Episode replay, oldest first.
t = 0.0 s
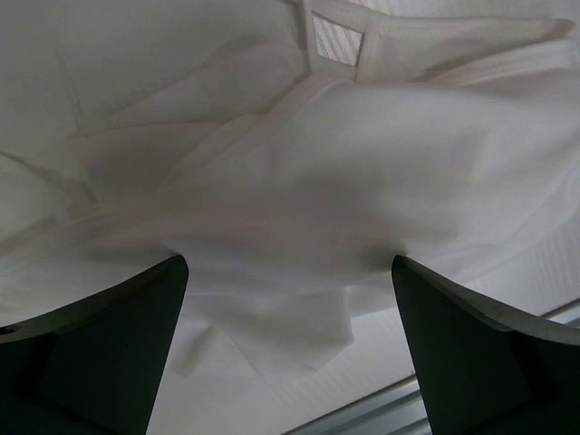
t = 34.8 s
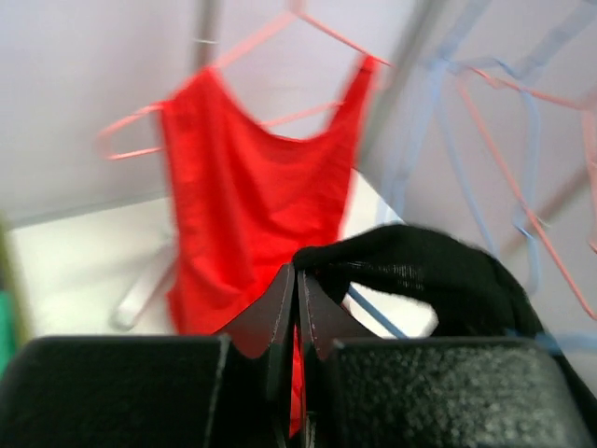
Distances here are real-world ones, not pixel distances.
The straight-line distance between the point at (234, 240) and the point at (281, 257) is 13.3 cm.
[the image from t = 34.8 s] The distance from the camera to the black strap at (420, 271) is 13.8 cm.
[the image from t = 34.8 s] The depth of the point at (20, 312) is 32.3 cm.
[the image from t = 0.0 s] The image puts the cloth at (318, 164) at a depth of 14.2 cm.
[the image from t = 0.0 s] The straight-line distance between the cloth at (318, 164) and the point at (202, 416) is 19.1 cm.
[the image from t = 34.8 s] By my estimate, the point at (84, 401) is 3.1 cm from the camera.
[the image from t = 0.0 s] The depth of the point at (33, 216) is 16.9 cm.
